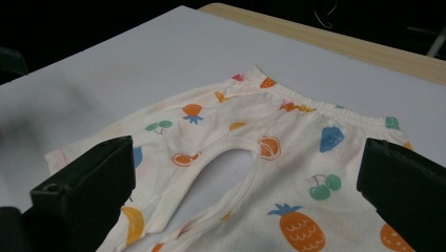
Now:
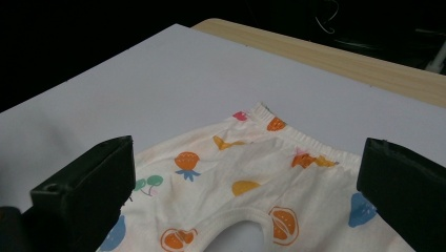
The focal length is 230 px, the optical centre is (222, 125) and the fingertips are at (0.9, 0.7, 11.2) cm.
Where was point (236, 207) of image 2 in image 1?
[232, 137]
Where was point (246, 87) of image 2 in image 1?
[244, 57]
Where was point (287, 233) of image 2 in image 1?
[272, 152]
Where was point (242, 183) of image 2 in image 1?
[238, 123]
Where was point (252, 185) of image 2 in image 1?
[246, 123]
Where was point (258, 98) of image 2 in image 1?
[254, 63]
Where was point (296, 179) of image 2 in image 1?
[281, 118]
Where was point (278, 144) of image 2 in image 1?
[268, 97]
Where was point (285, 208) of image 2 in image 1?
[271, 137]
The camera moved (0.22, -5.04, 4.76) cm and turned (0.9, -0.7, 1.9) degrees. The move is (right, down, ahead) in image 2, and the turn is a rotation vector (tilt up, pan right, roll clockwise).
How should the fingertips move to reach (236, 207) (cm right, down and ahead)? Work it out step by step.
Same point in image 1: (232, 137)
Lens distortion: small
Without the rotation = (232, 137) rotated by (-0.9, 0.7, -1.9) degrees = (235, 140)
Parallax in y = 140 - 207 = -67 px
Pixels from centre = 140 - 125 = 15 px
Depth = (focal length · move down - pixels from centre · move ahead) / parallax = (230 · (-5.04) - 15 · 4.76) / (-67) = (-1159.2 - 71.4) / (-67) = -1230.6 / (-67) = 18.4 cm
Right of the camera = (x - centre x) · depth / focal length = (236 - 222) · 18.4 / 230 = 1.1 cm
Down from the camera = (y - centre y) · depth / focal length = (207 - 125) · 18.4 / 230 = 6.6 cm
Offset = (right, down, depth) - fingertips = (1.1, 6.6, 18.4) - (0.9, 0.7, 11.2) = (0.2, 5.9, 7.2) cm
Between the fingers? no
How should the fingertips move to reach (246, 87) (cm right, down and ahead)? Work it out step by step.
Same point in image 1: (244, 57)
Lens distortion: small
Without the rotation = (244, 57) rotated by (-0.9, 0.7, -1.9) degrees = (245, 60)
Parallax in y = 60 - 87 = -27 px
Pixels from centre = 60 - 125 = -65 px
Depth = (focal length · move down - pixels from centre · move ahead) / parallax = (230 · (-5.04) - (-65) · 4.76) / (-27) = (-1159.2 - (-309.4)) / (-27) = -849.8 / (-27) = 31.5 cm
Right of the camera = (x - centre x) · depth / focal length = (246 - 222) · 31.5 / 230 = 3.3 cm
Down from the camera = (y - centre y) · depth / focal length = (87 - 125) · 31.5 / 230 = -5.2 cm
Offset = (right, down, depth) - fingertips = (3.3, -5.2, 31.5) - (0.9, 0.7, 11.2) = (2.4, -5.9, 20.3) cm
Between the fingers? no
